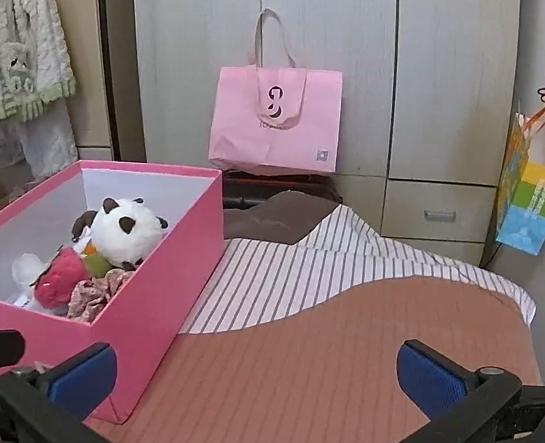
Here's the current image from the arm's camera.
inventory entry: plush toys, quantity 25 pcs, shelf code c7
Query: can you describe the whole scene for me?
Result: a pink box with a white inside holds several soft toys, including a white one with black ears, on a surface covered in brown and striped fabric. behind it, a pink bag hangs in front of pale cabinets, with lacy fabric at the left and a colourful bag at the right edge. two dark gripper fingers with blue pads reach in from the bottom corners.
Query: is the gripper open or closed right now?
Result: it's open, with the two blue-padded fingers spread wide apart.
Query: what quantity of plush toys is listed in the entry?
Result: the entry lists 25 pcs.
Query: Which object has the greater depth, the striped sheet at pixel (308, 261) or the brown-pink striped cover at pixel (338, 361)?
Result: It's the striped sheet.
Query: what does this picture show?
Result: a pink box of soft toys sits on a bed or table with a brown and striped cover, with a pink bag hanging in front of pale cabinets behind it.
